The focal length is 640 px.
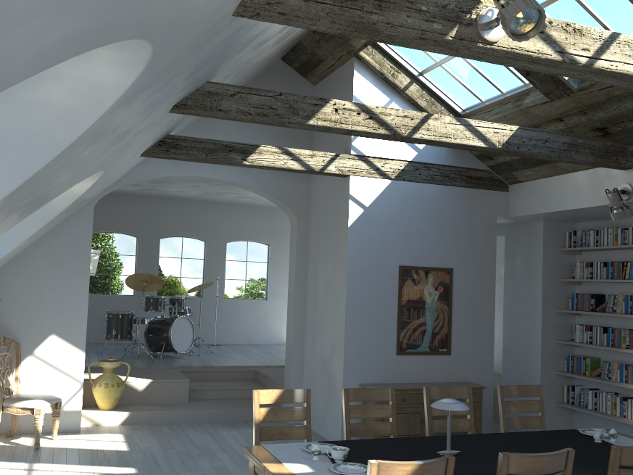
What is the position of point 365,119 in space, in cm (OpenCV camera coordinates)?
(40, -98, 534)

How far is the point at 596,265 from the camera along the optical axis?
801 centimetres

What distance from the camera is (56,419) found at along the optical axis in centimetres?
696

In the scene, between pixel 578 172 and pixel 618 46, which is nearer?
pixel 618 46

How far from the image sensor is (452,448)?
4.42 m

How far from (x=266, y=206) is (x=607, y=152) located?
8.43 meters

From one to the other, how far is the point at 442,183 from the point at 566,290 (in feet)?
7.43

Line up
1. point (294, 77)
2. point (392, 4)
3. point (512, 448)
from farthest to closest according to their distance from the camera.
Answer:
point (294, 77), point (512, 448), point (392, 4)

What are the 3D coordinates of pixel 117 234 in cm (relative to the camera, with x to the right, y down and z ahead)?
(-398, -6, 1270)

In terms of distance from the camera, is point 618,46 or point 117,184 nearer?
point 618,46

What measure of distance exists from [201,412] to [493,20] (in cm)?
634

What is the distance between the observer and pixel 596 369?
8.06 meters

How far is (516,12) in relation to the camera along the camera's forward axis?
3.08 m

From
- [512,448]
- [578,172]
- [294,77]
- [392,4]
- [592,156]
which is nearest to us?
[392,4]

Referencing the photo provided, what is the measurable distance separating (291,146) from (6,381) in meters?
4.48

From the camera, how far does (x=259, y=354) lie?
11646 mm

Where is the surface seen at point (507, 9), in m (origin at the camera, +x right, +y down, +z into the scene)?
(0.91, -1.10, 3.13)

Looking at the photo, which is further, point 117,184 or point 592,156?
point 117,184

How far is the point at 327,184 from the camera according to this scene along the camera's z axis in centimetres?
807

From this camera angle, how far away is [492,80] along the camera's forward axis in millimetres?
7074

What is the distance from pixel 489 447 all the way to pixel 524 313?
4447mm

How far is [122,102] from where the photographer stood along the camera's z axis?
123 inches

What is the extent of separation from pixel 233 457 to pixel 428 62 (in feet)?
15.9
